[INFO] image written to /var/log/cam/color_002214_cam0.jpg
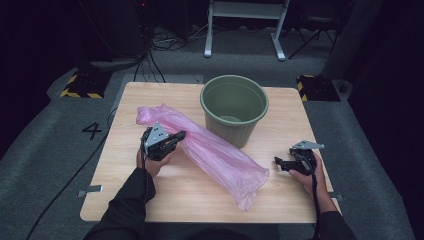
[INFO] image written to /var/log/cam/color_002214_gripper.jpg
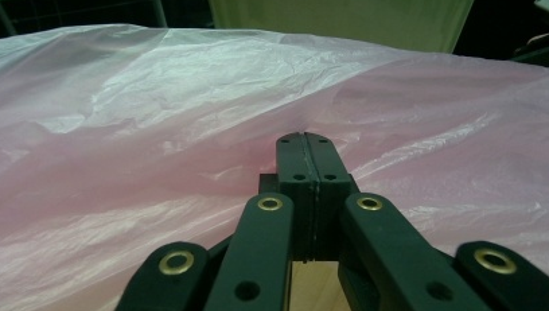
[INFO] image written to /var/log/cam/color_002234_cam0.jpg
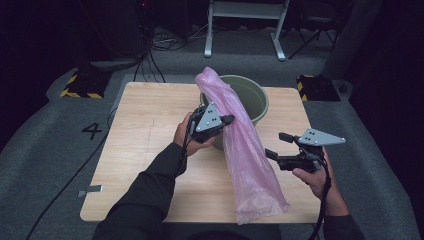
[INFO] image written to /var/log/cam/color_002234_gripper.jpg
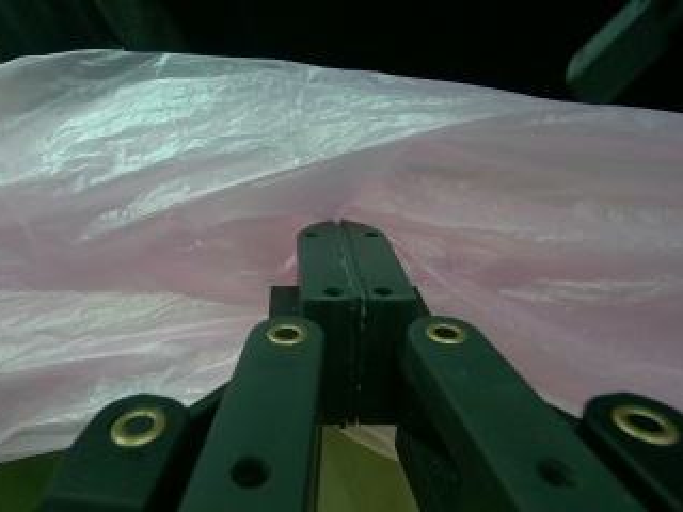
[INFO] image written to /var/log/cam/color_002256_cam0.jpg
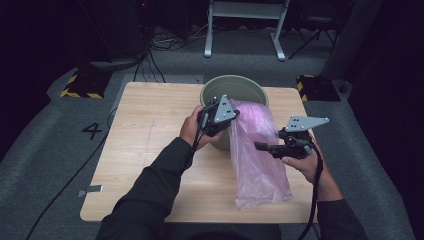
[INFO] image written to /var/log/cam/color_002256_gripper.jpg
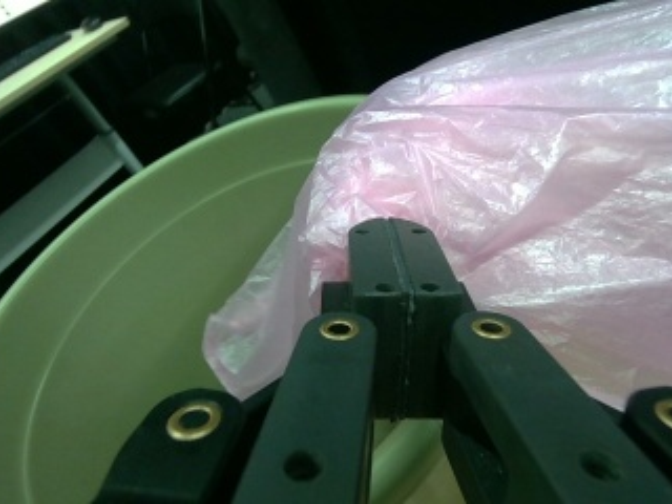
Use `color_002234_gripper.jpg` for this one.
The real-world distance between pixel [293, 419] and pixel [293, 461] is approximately 0.006 m.
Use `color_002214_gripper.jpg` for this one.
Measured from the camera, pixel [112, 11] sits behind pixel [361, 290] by 1.624 m.
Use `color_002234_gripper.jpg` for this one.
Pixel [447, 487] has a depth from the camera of 0.071 m.
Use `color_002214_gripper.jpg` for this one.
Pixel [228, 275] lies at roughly 0.054 m from the camera.
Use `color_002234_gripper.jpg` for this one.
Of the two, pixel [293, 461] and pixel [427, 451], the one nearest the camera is pixel [293, 461].
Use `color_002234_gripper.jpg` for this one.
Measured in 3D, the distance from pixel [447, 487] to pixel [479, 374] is 0.019 m.
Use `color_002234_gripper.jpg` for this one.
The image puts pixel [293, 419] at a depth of 0.057 m.
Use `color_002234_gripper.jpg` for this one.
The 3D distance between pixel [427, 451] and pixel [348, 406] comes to 0.017 m.
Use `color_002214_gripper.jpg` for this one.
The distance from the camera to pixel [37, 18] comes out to 1.504 m.
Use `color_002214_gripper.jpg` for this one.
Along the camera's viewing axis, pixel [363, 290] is 0.072 m out.
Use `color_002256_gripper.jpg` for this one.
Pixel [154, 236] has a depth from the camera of 0.255 m.
